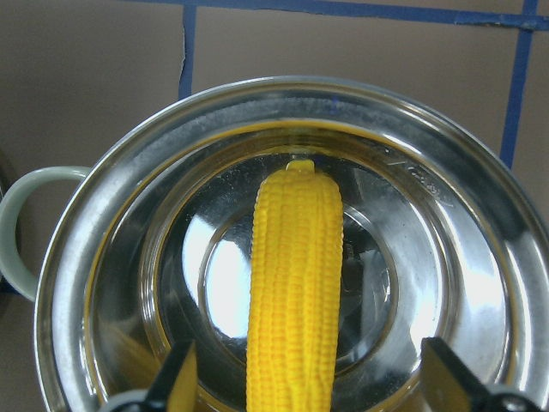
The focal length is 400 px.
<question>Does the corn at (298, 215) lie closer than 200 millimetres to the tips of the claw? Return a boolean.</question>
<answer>true</answer>
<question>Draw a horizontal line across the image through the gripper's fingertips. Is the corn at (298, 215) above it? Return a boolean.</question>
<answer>True.</answer>
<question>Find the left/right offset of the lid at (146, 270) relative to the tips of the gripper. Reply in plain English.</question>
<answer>The lateral offset of the lid at (146, 270) from the gripper fingertips is 91 millimetres to the left.</answer>
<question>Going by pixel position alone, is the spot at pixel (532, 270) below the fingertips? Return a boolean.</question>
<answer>False.</answer>
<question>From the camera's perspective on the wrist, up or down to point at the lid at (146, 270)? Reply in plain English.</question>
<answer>Per the wrist feed, pointing the jaws at the lid at (146, 270) needs a move up.</answer>
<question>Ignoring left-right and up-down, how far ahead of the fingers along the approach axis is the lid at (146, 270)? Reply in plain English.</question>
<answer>Measured along the approach axis, the fingertips are short of the lid at (146, 270) by 80 millimetres.</answer>
